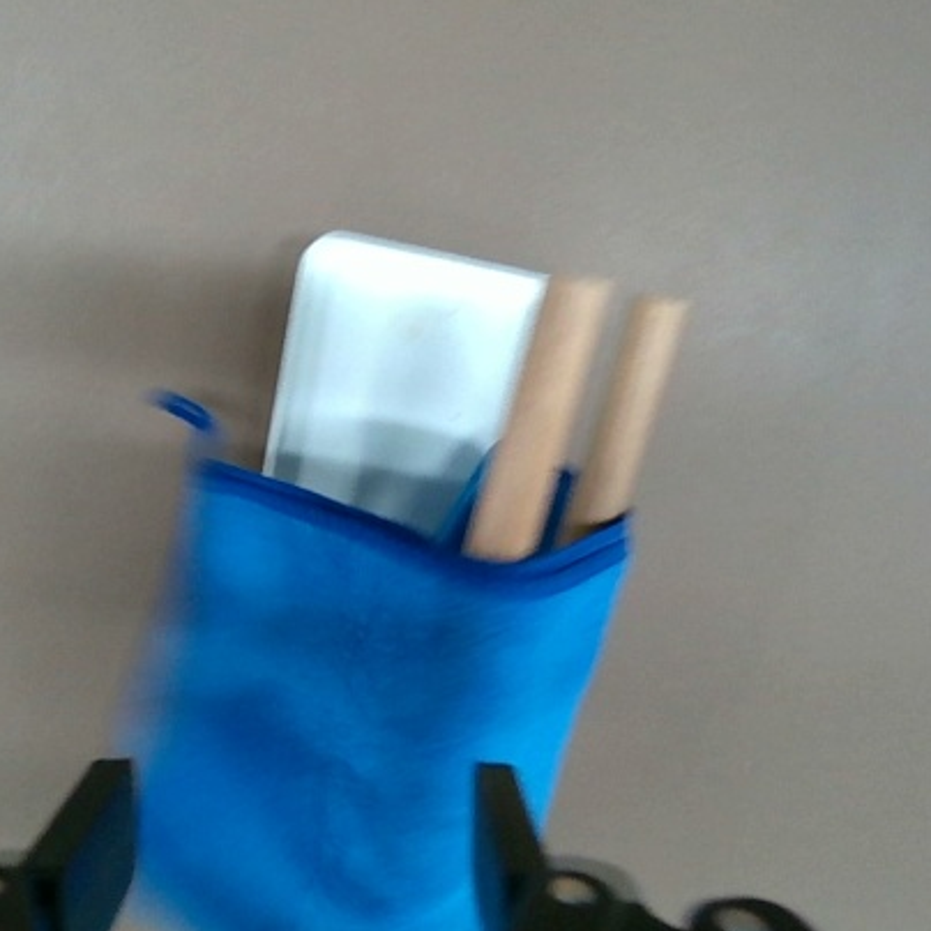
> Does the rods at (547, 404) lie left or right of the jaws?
From what I can see, right.
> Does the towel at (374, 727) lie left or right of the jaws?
From what I can see, right.
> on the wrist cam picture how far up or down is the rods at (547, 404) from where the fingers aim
0.081 metres up in the wrist view.
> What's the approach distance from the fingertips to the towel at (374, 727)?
Something like 0.054 metres.
